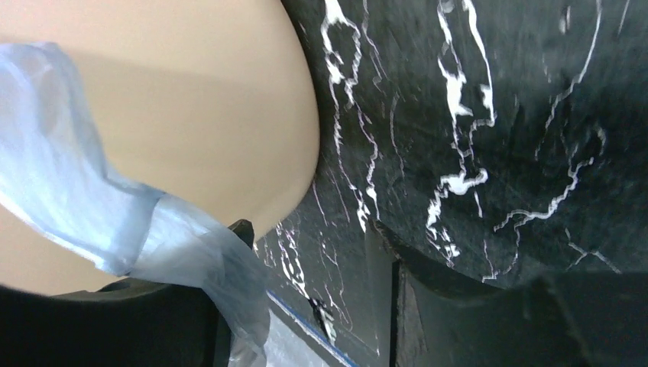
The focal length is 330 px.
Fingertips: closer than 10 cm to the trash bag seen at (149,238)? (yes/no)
Yes

